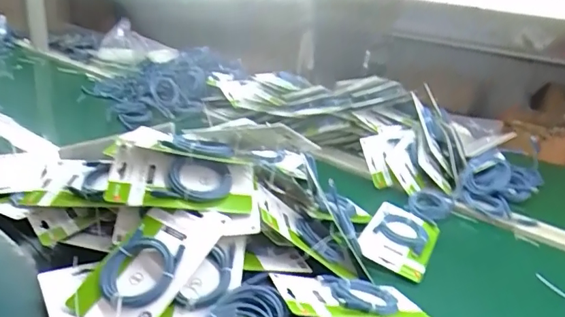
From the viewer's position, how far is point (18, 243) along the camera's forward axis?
0.66m

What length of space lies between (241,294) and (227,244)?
0.07 meters

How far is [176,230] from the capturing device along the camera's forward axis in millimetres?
577

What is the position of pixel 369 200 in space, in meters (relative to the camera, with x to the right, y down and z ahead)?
(0.177, 0.085, 0.970)

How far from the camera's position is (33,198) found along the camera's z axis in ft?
2.16

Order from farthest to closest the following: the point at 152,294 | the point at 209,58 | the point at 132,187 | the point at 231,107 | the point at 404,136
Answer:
the point at 209,58
the point at 231,107
the point at 404,136
the point at 132,187
the point at 152,294

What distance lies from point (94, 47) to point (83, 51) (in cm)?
9.3

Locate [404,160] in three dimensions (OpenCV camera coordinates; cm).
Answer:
(23.8, 0.3, 94.1)

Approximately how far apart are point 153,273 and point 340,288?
223mm

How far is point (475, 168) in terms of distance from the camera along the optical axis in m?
0.94

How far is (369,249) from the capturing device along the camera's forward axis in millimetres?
713

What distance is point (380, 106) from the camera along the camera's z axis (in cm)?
103.8

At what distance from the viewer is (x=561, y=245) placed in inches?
31.09

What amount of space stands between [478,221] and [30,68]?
1.50 metres

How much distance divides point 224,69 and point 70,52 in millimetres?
674

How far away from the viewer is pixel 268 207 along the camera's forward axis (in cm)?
64.6

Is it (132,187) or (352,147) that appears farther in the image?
(352,147)

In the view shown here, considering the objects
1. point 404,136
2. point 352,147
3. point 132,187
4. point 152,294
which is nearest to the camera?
point 152,294

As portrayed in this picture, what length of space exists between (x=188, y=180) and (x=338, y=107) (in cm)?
54.0

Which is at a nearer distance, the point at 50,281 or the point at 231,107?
the point at 50,281

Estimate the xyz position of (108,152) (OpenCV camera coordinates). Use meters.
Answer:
(-0.241, -0.009, 0.664)

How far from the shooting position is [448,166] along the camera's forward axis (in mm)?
969

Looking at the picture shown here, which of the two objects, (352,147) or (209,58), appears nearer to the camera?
(352,147)
